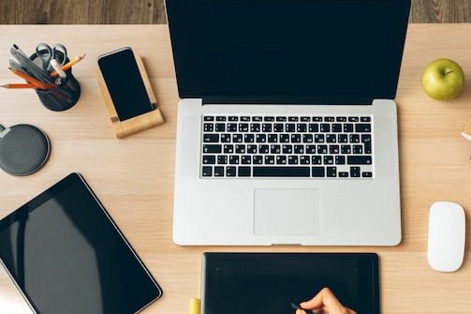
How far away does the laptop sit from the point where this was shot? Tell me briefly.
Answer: Roughly 4.2 feet from the viewpoint.
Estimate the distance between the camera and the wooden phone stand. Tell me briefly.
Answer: The camera is 4.2 feet from the wooden phone stand.
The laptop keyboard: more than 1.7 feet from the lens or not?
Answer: Yep.
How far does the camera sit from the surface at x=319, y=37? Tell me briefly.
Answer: Somewhere near 4.0 feet.
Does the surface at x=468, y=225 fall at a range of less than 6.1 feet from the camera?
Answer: Yep.
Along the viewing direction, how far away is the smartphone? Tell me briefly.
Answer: 4.3 feet or so.
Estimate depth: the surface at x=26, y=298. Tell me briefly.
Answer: The camera is 4.0 feet from the surface at x=26, y=298.
